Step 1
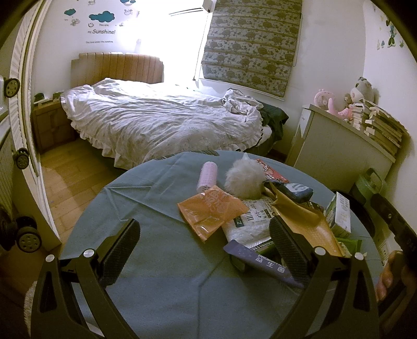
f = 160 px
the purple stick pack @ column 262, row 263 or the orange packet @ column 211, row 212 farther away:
the orange packet
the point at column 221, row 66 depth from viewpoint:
70.2 in
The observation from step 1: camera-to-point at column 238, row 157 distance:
14.8 in
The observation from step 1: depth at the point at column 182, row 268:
5.7 in
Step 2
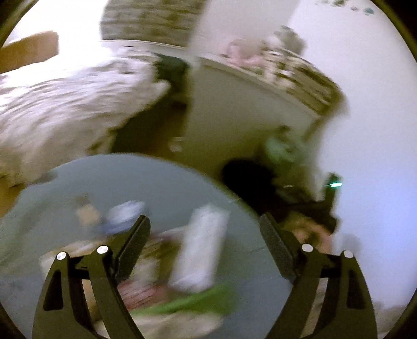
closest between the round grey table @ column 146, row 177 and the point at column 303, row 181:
the round grey table @ column 146, row 177
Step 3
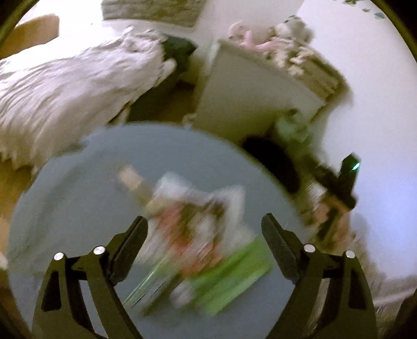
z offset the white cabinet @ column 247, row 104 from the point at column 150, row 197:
16.9 in
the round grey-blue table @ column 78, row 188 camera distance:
7.2 in
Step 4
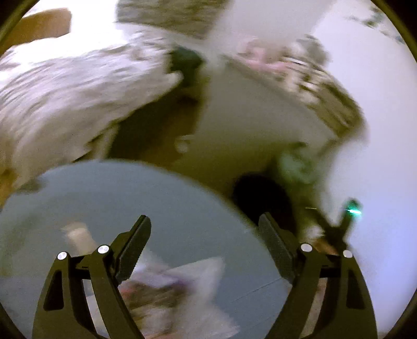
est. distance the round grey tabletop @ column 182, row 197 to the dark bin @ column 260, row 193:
15.0 in
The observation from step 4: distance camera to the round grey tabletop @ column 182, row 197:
10.2 in
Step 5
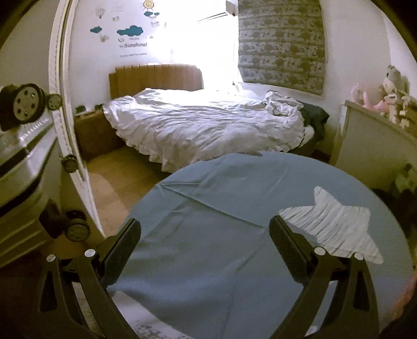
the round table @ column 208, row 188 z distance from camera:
10.4 in
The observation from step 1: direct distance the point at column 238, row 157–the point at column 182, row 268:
11.3 in
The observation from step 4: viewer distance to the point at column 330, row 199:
19.9 in
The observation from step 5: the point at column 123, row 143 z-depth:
67.8 in
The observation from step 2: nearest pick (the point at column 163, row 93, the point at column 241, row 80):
the point at column 241, row 80
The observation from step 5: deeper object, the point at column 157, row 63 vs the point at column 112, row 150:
the point at column 157, row 63
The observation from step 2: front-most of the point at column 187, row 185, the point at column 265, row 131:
the point at column 187, row 185
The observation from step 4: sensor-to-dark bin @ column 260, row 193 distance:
21.8 in
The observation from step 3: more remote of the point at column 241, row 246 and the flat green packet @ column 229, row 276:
the point at column 241, row 246
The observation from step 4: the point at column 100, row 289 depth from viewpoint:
1.7 in
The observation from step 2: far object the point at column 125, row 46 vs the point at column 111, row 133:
the point at column 125, row 46
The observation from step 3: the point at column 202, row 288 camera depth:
6.6 in
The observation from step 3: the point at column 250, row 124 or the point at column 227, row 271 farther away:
the point at column 250, row 124
